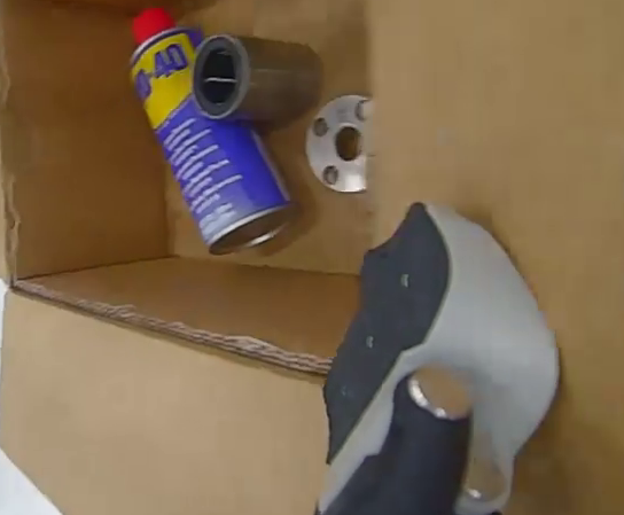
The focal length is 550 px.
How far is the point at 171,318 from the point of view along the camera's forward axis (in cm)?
27.0

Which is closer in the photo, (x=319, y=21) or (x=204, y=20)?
(x=319, y=21)

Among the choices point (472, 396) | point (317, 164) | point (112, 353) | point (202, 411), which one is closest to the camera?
point (472, 396)

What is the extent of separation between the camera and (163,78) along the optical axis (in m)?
0.364

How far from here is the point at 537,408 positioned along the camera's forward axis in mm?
94

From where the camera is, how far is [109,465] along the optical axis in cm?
27.8

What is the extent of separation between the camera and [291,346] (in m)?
0.227

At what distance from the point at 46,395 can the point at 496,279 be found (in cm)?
30.6

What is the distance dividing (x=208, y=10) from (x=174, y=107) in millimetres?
113

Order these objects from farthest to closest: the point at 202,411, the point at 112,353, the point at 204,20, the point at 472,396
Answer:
1. the point at 204,20
2. the point at 112,353
3. the point at 202,411
4. the point at 472,396

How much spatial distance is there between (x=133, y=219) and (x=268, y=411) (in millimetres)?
285

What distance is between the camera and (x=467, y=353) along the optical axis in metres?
0.090

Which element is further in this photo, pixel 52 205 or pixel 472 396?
pixel 52 205

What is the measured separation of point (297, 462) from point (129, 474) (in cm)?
11.0

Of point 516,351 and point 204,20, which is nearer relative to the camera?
point 516,351

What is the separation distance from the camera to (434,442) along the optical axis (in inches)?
3.12

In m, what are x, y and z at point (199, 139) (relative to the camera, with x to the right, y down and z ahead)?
(-0.074, -0.077, 0.356)

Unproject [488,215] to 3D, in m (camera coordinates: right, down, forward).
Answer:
(0.031, -0.008, 0.116)

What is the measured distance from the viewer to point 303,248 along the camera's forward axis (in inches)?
15.78

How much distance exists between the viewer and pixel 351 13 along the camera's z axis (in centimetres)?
35.1

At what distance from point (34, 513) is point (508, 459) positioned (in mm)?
2438

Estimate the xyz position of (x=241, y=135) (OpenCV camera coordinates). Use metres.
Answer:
(-0.046, -0.079, 0.360)

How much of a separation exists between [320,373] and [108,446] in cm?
14.1
